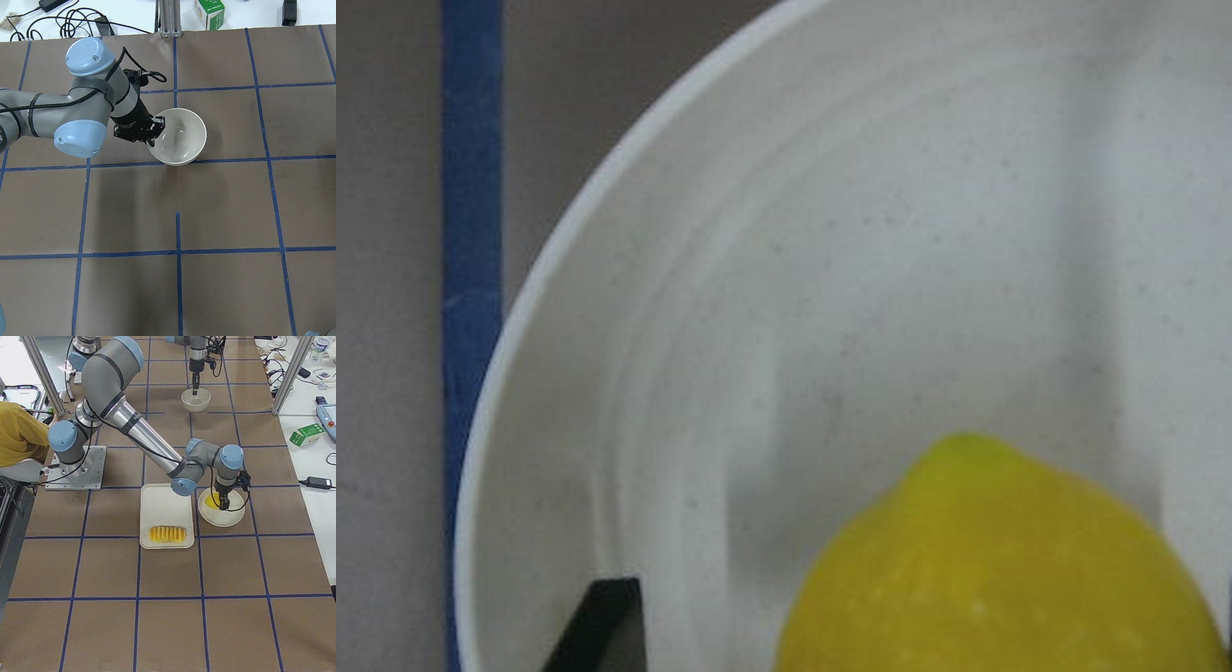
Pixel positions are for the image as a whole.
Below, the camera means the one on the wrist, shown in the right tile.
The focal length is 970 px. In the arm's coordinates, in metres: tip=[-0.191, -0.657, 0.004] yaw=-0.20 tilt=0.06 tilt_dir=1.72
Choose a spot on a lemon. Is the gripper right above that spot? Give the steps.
Lemon: pixel (1013, 610)
Going straight down, the gripper lands at: (931, 593)
Offset right in the picture ≈ 0.008 m
Offset up in the picture ≈ 0.018 m
Picture right, in the arm's axes = (cos(yaw), sin(yaw)) = (cos(-0.20), sin(-0.20)) = (0.980, -0.199)
Picture up, in the arm's axes = (-sin(yaw), cos(yaw)) = (0.199, 0.980)
Move = offset right * picture right + offset up * picture up = 0.008 * (0.980, -0.199) + 0.018 * (0.199, 0.980) = (0.011, 0.016) m
Goal = tip + move = (-0.191, -0.657) + (0.011, 0.016) = (-0.180, -0.641) m
Length of the move = sqrt(0.011^2 + 0.016^2) = 0.019 m
Lined up (within 0.02 m)? 0.019 < 0.02, so yes
